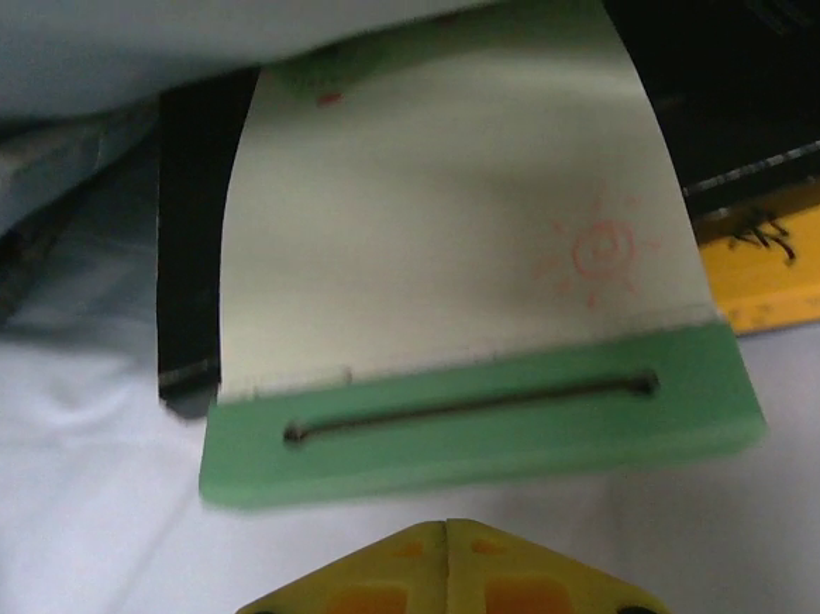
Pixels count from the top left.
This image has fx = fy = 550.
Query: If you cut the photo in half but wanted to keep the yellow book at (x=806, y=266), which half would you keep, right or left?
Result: right
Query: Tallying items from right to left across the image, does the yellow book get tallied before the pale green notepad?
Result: yes
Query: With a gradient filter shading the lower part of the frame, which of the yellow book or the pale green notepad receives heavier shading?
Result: the yellow book
